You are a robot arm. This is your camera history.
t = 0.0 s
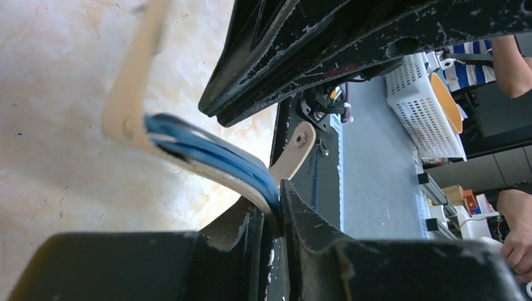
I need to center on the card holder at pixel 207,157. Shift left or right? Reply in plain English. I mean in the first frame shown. Left, judging by the image.
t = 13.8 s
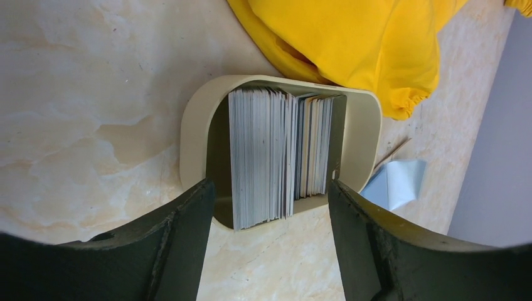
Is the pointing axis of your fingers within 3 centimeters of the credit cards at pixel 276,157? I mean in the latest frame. Yep
